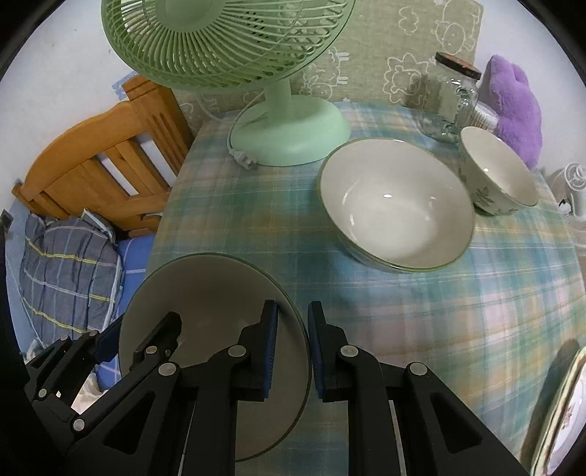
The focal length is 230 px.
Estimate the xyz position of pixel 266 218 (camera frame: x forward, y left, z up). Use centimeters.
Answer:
(22.7, 2.5, 3.3)

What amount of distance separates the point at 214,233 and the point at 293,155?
12.9cm

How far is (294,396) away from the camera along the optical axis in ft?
0.337

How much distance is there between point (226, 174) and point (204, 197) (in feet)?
0.139

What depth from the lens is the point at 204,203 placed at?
24.5 centimetres

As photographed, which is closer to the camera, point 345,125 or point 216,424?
point 216,424

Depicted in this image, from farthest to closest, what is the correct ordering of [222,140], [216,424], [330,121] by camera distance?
[222,140] → [330,121] → [216,424]

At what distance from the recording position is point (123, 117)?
0.287 m

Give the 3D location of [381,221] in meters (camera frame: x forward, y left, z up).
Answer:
(0.200, -0.085, 0.028)

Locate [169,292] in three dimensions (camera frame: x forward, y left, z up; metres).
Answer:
(0.131, 0.080, -0.027)

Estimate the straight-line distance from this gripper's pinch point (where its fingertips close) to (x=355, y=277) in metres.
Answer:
0.083

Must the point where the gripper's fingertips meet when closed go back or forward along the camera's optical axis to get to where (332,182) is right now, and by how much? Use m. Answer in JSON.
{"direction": "forward", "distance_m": 0.033}

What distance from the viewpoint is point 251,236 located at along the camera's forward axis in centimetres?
21.9

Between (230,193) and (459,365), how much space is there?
0.297m

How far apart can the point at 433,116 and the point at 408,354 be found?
1.026 feet

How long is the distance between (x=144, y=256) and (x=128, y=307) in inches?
22.15

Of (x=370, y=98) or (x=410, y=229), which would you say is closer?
(x=410, y=229)

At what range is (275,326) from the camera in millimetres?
100

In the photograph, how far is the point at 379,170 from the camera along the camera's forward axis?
18.2 centimetres

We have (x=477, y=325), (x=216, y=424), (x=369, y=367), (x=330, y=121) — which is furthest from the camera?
(x=330, y=121)

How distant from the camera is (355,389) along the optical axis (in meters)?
0.060

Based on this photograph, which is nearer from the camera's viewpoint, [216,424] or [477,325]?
[216,424]

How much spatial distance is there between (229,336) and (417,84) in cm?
46.4

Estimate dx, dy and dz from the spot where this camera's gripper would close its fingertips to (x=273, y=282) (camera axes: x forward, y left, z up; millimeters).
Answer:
(-14, 10, 20)

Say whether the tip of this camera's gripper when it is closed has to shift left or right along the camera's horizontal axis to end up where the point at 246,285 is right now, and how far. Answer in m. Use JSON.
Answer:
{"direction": "left", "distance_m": 0.027}

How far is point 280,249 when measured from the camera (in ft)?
0.687

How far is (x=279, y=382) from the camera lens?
11.4cm
